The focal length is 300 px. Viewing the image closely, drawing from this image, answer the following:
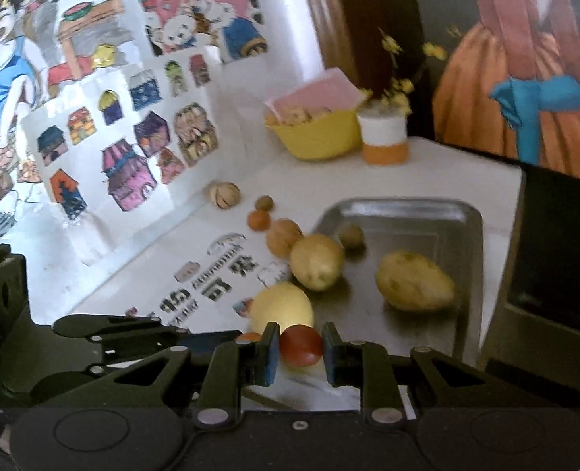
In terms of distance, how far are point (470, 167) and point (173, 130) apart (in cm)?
49.8

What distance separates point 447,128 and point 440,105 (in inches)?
2.65

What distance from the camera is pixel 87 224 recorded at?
1.250 ft

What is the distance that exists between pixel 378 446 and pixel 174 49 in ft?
1.806

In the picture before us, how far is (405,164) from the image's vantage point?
0.481m

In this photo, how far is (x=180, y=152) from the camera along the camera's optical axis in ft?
1.521

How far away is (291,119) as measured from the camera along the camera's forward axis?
49.3 cm

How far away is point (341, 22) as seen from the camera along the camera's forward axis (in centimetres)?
49.0

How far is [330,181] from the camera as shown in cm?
49.2

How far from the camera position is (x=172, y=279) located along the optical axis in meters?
0.387

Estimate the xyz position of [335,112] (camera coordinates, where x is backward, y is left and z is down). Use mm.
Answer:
(-466, -73, -206)

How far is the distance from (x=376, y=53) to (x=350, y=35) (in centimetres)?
11.5

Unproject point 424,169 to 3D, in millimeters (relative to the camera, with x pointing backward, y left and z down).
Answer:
(-455, -222, -113)

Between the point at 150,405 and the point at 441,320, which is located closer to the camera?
the point at 150,405

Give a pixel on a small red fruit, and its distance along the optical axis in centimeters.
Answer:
[300,346], 12.2 centimeters

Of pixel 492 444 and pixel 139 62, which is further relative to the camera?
pixel 139 62

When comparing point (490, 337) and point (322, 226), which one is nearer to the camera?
point (490, 337)

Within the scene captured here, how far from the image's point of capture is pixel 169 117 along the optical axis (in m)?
0.433
